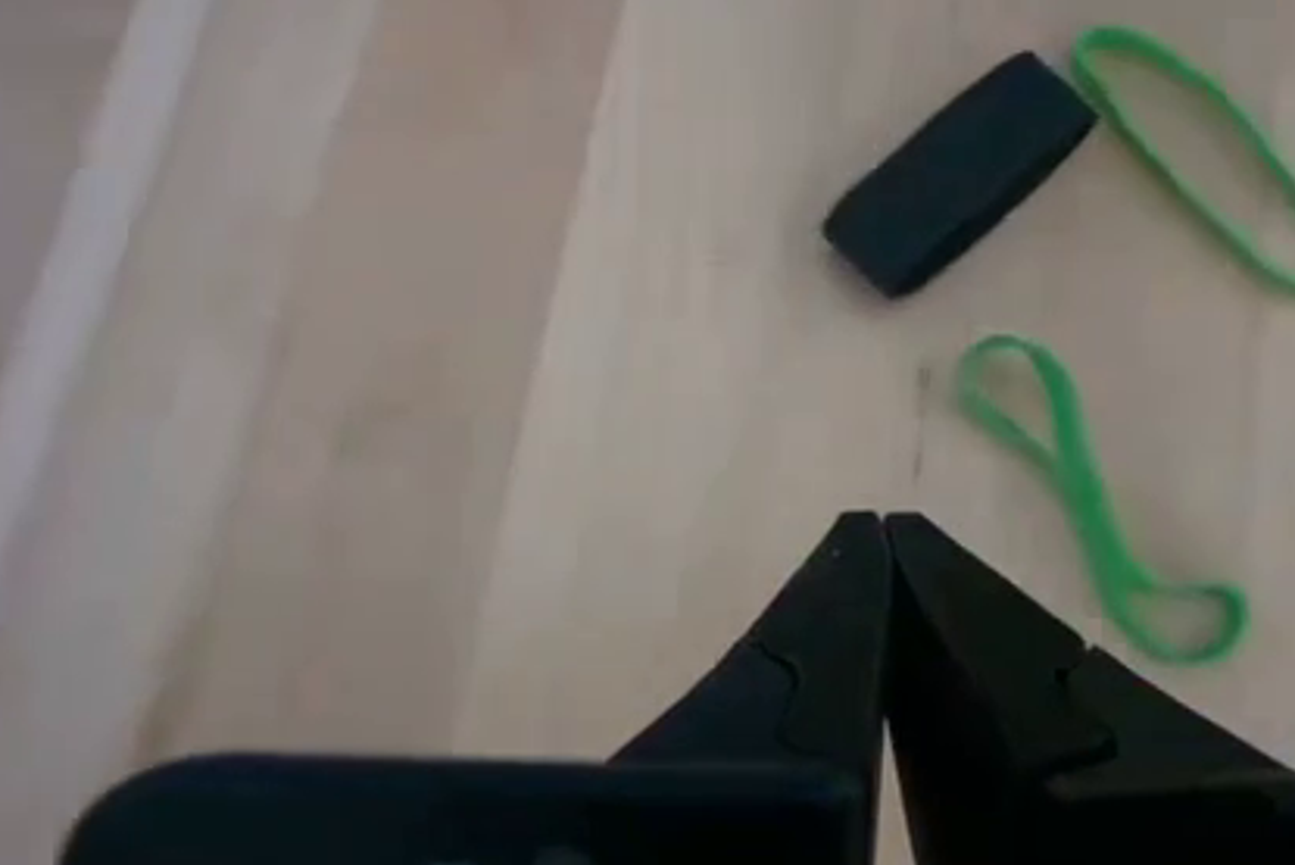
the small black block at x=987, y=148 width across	0.02 m.
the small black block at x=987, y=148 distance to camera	0.19 m.
